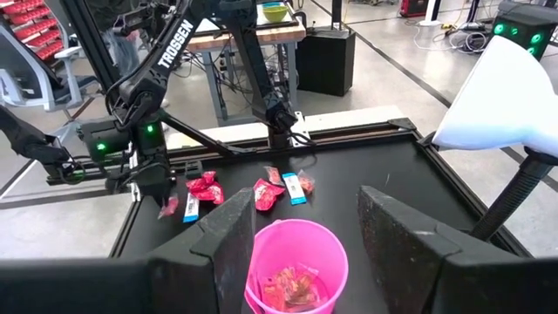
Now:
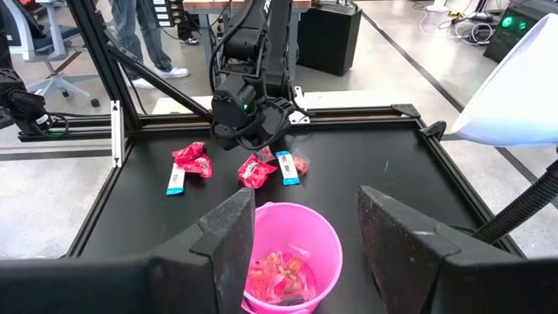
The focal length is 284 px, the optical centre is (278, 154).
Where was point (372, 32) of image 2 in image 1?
[368, 52]
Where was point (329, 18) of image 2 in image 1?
[324, 43]
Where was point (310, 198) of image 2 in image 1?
[317, 215]
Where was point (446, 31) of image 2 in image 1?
[441, 44]
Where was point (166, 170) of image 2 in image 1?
[181, 200]
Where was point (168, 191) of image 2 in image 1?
[185, 219]
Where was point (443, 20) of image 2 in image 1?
[436, 33]
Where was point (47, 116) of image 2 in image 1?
[72, 160]
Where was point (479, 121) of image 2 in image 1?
[449, 130]
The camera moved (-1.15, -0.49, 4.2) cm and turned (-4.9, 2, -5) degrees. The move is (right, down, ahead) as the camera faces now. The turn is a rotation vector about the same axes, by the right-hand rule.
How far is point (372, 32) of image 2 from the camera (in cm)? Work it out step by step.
Same point in image 1: (368, 52)
Lens distortion: small
With the camera's turn undone = (368, 52) rotated by (4.9, -2, 5) degrees = (370, 33)
Shift in x = 370 - 372 = -2 px, too small to triangulate
Estimated depth: about 363.5 cm
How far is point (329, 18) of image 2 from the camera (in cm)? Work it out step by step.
Same point in image 1: (324, 43)
Lens distortion: small
With the camera's turn undone = (324, 43) rotated by (4.9, -2, 5) degrees = (326, 19)
Shift in x = 326 - 329 = -3 px, too small to triangulate
Estimated depth: about 246.2 cm
